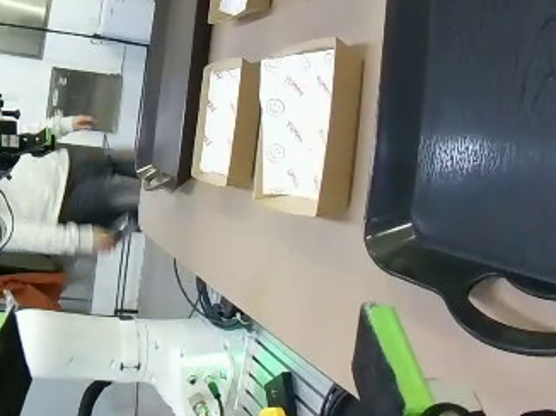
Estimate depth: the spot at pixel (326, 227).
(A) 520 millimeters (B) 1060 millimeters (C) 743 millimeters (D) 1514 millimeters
(A)
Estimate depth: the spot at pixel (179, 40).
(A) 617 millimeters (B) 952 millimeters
(B)
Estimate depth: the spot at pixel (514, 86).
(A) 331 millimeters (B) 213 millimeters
(A)
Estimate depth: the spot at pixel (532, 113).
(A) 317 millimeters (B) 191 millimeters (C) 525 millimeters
(A)
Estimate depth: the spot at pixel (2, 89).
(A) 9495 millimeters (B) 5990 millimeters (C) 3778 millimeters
(C)
